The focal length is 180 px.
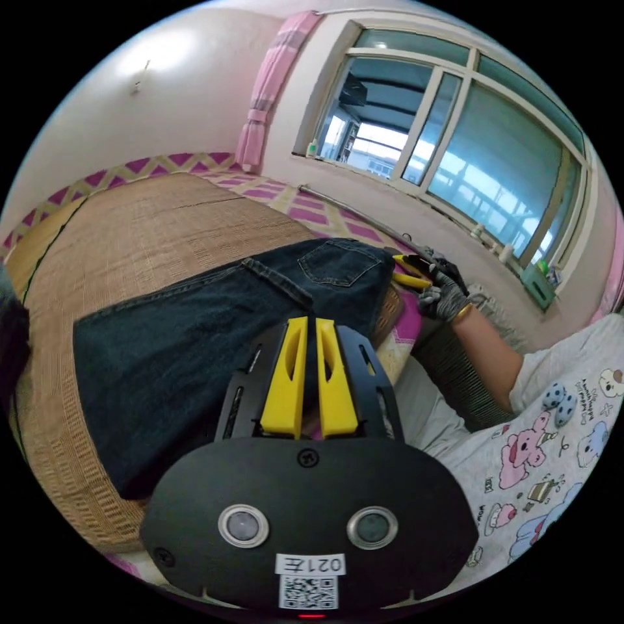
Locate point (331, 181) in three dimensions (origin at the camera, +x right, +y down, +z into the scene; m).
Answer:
(0.117, -0.965, 1.092)

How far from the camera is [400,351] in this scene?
0.35m

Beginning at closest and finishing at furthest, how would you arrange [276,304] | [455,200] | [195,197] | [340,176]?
1. [276,304]
2. [195,197]
3. [455,200]
4. [340,176]

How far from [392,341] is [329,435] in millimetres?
332

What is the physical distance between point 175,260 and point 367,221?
1011 mm

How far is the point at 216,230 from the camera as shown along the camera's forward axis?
436 millimetres

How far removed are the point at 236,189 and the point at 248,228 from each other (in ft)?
2.17

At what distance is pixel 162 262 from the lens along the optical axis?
299mm

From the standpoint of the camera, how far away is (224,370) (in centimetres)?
17.1

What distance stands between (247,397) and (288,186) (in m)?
1.60

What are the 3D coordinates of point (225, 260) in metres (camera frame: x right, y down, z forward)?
(-0.194, -0.123, 0.360)

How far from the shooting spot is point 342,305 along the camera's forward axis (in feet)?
1.07

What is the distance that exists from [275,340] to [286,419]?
4.6 centimetres

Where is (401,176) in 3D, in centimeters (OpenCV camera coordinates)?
(59.4, -96.2, 95.4)

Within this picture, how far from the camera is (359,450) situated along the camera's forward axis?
4.7cm

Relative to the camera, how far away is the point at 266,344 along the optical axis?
0.319ft

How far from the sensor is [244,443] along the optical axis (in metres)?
0.05

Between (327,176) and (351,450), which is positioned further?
(327,176)

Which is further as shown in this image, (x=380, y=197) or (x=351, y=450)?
(x=380, y=197)

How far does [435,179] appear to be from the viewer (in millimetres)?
823

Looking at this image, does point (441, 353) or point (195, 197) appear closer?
point (195, 197)

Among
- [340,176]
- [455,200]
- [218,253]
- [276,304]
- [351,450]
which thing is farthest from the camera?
[340,176]

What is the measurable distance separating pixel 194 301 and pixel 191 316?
2.9cm
